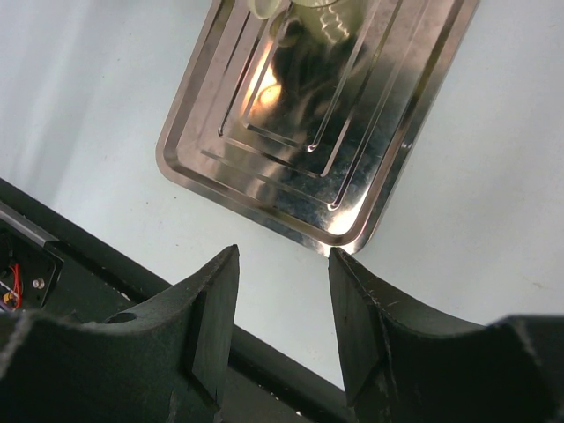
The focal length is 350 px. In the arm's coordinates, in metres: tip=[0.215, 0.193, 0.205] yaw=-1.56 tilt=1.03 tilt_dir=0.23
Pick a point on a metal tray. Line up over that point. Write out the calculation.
Metal tray: pixel (298, 112)
Going straight down, the gripper lands at: (353, 250)
Error right in the picture ≈ -0.051 m
Error up in the picture ≈ 0.139 m
Picture right, in the arm's axes = (cos(yaw), sin(yaw)) = (cos(-1.56), sin(-1.56)) = (0.011, -1.000)
Picture up, in the arm's axes = (-sin(yaw), cos(yaw)) = (1.000, 0.011)
Move = error right × picture right + error up × picture up = -0.051 × (0.011, -1.000) + 0.139 × (1.000, 0.011) = (0.138, 0.053) m
New position = tip + move = (0.215, 0.193) + (0.138, 0.053) = (0.353, 0.246) m
Distance to move = √(0.138² + 0.053²) = 0.148 m
Lined up already (within 0.02 m)? 0.148 ≥ 0.02, so no
